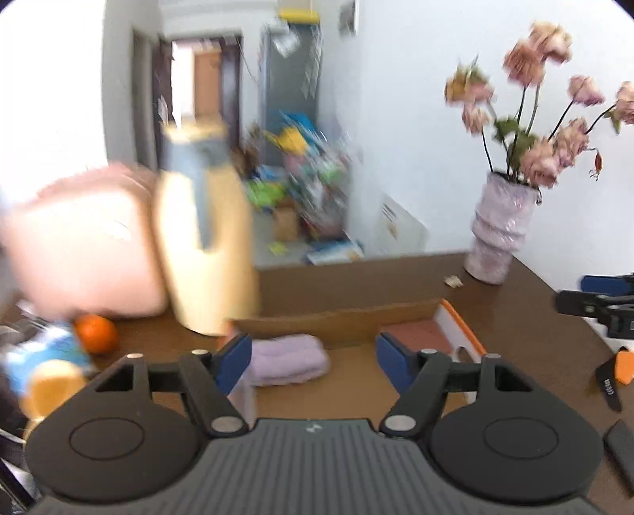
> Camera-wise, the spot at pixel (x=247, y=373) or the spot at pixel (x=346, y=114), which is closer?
spot at pixel (x=247, y=373)
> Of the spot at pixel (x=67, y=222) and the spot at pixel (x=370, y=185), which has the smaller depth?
spot at pixel (x=67, y=222)
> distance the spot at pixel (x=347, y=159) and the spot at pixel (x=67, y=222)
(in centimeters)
193.3
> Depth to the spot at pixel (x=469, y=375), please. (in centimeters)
8.1
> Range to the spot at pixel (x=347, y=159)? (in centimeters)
202.3
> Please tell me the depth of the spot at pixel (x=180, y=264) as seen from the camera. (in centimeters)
37.6
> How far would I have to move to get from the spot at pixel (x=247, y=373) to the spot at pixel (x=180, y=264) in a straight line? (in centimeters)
17.2
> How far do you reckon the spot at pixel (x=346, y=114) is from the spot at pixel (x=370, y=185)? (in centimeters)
66.4
